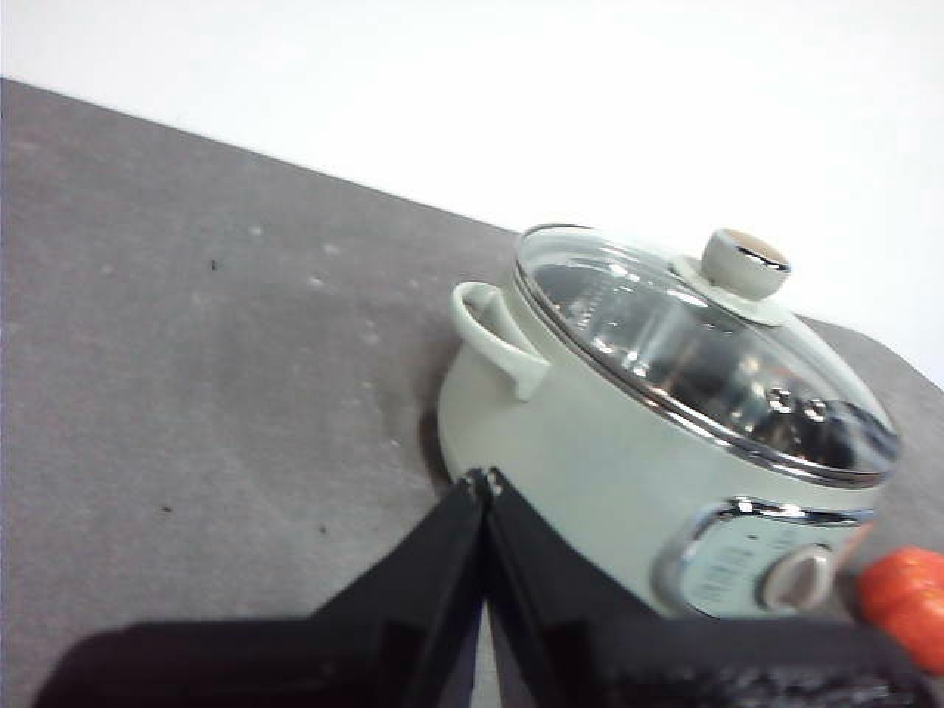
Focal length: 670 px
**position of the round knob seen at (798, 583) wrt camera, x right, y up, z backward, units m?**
0.147, -0.107, -0.314

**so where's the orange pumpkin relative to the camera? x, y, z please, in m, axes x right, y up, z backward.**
0.271, -0.150, -0.433

